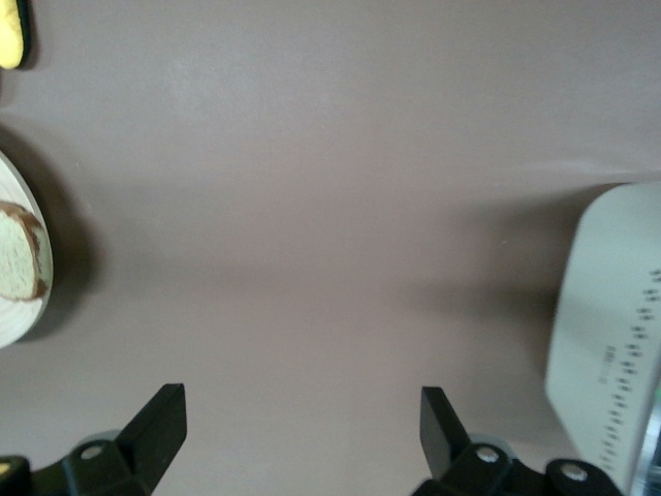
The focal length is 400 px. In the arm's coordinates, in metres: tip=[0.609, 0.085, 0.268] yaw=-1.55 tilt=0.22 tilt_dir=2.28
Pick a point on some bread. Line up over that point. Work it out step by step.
Bread: at (26, 269)
Where the gripper would land: (364, 241)
Offset right in the image ≈ -0.361 m
Offset up in the image ≈ -0.026 m
Image right, in the arm's axes = (cos(yaw), sin(yaw)) = (cos(-1.55), sin(-1.55)) = (0.021, -1.000)
Image up, in the arm's axes = (-sin(yaw), cos(yaw)) = (1.000, 0.021)
Move = offset right × image right + offset up × image up = -0.361 × (0.021, -1.000) + (-0.026) × (1.000, 0.021) = (-0.034, 0.360) m
Goal = tip + move = (0.609, 0.085) + (-0.034, 0.360) = (0.575, 0.445) m
Length of the move = √((-0.034)² + 0.360²) = 0.362 m
Already lined up (within 0.02 m)? 0.362 ≥ 0.02, so no
